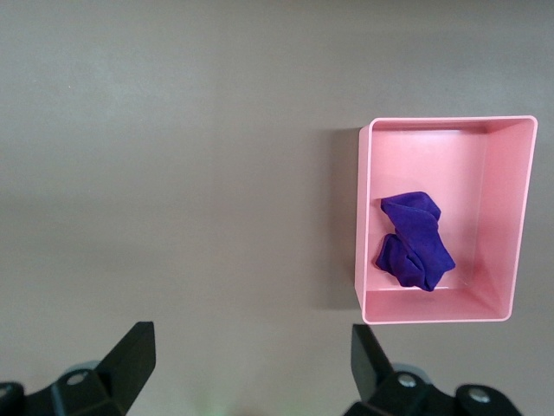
### Tell me the distance between the camera and the cloth at pixel (x=415, y=243).
0.55 meters.

### Along the viewing direction, how far away is the pink bin at pixel (x=502, y=217)?
0.54 meters.

### pixel (x=371, y=386) vs pixel (x=498, y=208), which is further away
Pixel (x=498, y=208).

